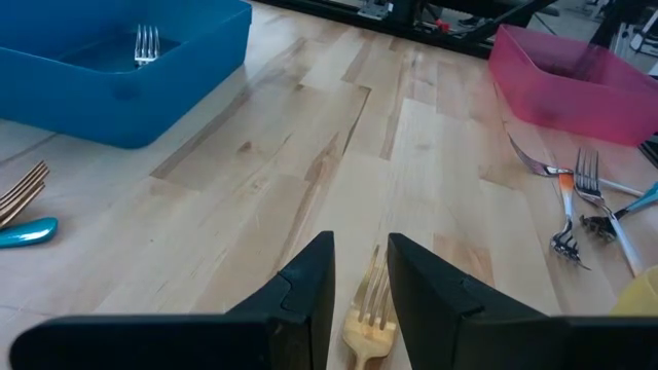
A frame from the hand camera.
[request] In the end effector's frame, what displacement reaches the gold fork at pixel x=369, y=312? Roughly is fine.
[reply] 0 inches right, 3 inches down and 2 inches forward.
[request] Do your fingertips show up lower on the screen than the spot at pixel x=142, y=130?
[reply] Yes.
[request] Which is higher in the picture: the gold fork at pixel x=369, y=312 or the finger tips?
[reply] The finger tips.
